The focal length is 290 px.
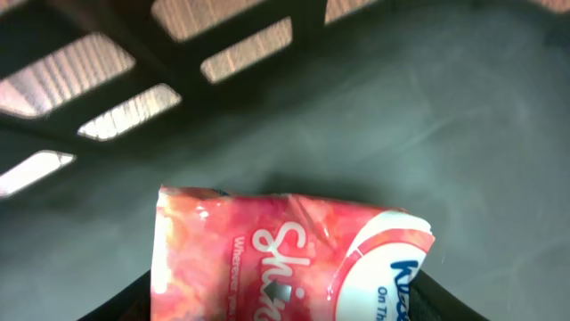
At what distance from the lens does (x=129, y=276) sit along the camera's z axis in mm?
102

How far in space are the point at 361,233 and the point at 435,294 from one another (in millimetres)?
20

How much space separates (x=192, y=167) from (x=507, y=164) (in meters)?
0.11

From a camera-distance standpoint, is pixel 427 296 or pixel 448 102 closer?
pixel 427 296

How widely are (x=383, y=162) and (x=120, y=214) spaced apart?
9.5 cm

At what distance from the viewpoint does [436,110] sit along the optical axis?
9.9 centimetres

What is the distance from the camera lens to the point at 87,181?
0.336ft

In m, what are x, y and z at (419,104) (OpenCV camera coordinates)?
(0.047, -0.020, 0.100)

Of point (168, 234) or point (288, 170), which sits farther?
point (288, 170)

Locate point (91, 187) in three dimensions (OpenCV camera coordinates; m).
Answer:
(-0.069, 0.009, 0.102)

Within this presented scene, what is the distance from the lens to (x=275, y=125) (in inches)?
4.00

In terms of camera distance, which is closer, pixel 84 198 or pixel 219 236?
pixel 219 236

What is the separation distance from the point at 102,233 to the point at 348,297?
8.7cm

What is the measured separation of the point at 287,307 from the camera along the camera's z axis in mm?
68

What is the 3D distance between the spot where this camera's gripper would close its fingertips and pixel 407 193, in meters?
0.05

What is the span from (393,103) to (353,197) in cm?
3.5

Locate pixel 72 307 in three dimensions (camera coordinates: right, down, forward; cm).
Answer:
(-7.6, 5.2, 10.2)

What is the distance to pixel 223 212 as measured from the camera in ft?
0.22

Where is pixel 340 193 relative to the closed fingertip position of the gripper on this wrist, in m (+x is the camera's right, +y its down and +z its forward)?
(0.020, -0.022, 0.007)

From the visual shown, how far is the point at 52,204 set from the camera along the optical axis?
10.2 cm

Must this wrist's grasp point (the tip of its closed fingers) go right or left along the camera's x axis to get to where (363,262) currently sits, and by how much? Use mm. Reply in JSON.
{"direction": "right", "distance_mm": 20}

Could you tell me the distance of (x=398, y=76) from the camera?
0.328ft

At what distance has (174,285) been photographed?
0.07 meters
